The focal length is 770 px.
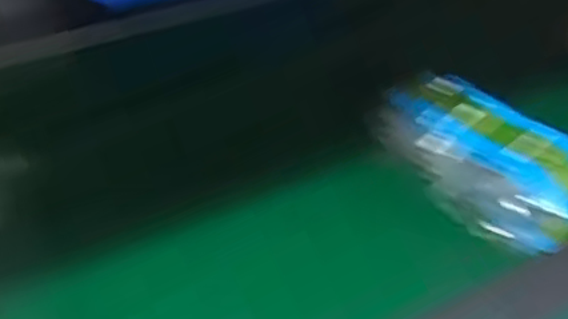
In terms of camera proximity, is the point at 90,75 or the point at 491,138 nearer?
the point at 491,138

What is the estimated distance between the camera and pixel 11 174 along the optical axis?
80.3 centimetres

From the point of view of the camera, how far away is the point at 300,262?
0.774 m

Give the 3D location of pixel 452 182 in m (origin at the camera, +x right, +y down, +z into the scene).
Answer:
(0.134, 0.017, 0.606)

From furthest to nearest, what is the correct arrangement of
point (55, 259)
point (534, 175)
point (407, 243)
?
point (55, 259), point (407, 243), point (534, 175)

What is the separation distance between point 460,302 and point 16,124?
1.563 ft

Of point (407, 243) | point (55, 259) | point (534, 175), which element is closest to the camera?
point (534, 175)

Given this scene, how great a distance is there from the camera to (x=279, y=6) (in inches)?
30.73

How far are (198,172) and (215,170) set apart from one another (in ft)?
0.060

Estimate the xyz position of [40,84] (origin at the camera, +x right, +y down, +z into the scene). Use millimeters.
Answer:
(-253, -80, 814)

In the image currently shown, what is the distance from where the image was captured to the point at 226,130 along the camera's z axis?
2.657ft

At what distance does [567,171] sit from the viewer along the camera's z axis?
23.66 inches

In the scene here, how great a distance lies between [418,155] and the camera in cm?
62.0

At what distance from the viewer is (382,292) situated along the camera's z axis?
734 mm

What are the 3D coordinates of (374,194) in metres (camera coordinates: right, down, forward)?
(0.088, 0.033, 0.743)

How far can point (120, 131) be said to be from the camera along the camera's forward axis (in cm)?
81.9

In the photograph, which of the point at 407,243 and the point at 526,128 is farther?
the point at 407,243

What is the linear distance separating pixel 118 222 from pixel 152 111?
119 mm

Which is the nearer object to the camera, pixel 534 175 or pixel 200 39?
pixel 534 175

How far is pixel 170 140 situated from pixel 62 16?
172 millimetres

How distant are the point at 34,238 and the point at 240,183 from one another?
0.214 meters

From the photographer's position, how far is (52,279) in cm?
79.9

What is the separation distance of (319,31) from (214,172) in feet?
0.604
